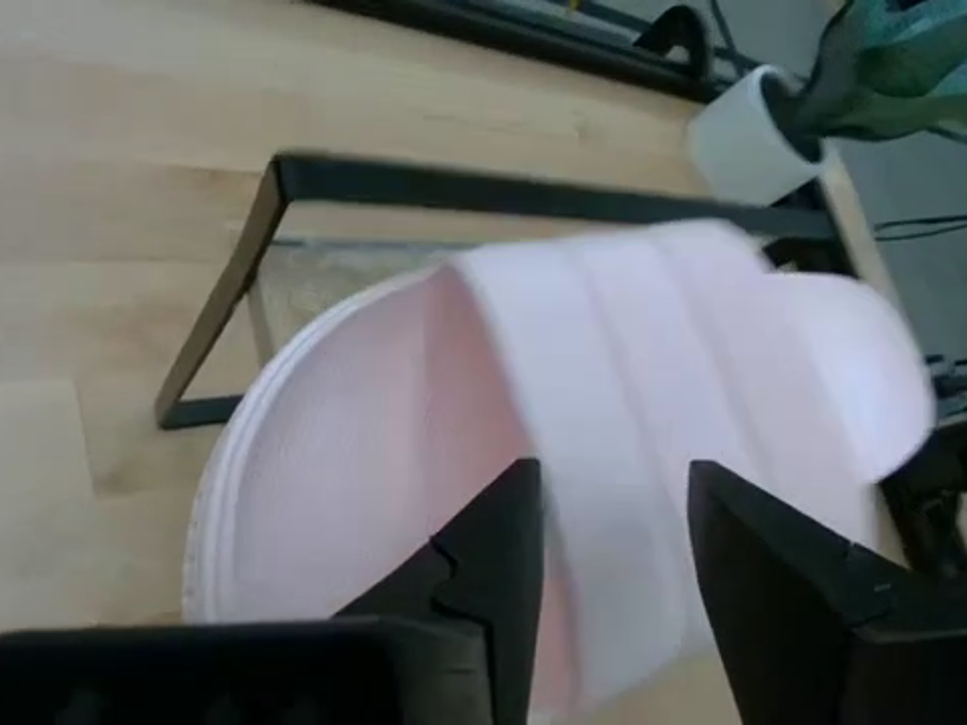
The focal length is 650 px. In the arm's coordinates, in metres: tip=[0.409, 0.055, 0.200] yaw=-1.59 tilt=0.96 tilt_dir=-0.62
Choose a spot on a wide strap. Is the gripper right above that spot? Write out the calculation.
Wide strap: pixel (611, 363)
Spot straight below the gripper: (602, 485)
Gap right in the picture ≈ 0.003 m
Gap up in the picture ≈ 0.023 m
Picture right, in the arm's axes = (cos(yaw), sin(yaw)) = (cos(-1.59), sin(-1.59)) = (-0.019, -1.000)
Picture up, in the arm's axes = (-sin(yaw), cos(yaw)) = (1.000, -0.019)
Move = gap right * picture right + gap up * picture up = 0.003 * (-0.019, -1.000) + 0.023 * (1.000, -0.019) = (0.023, -0.003) m
Target = tip + move = (0.409, 0.055) + (0.023, -0.003) = (0.432, 0.052) m
Distance to move = sqrt(0.023^2 + (-0.003)^2) = 0.023 m
Lined up (within 0.02 m)? 0.023 >= 0.02, so no
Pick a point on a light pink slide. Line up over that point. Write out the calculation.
Light pink slide: pixel (573, 383)
Spot straight below the gripper: (602, 485)
Gap right in the picture ≈ -0.005 m
Gap up in the picture ≈ 0.018 m
Picture right, in the arm's axes = (cos(yaw), sin(yaw)) = (cos(-1.59), sin(-1.59)) = (-0.019, -1.000)
Picture up, in the arm's axes = (-sin(yaw), cos(yaw)) = (1.000, -0.019)
Move = gap right * picture right + gap up * picture up = -0.005 * (-0.019, -1.000) + 0.018 * (1.000, -0.019) = (0.018, 0.005) m
Target = tip + move = (0.409, 0.055) + (0.018, 0.005) = (0.427, 0.060) m
Distance to move = sqrt(0.018^2 + 0.005^2) = 0.019 m
Lined up before the move (within 0.02 m)? 0.019 < 0.02, so yes
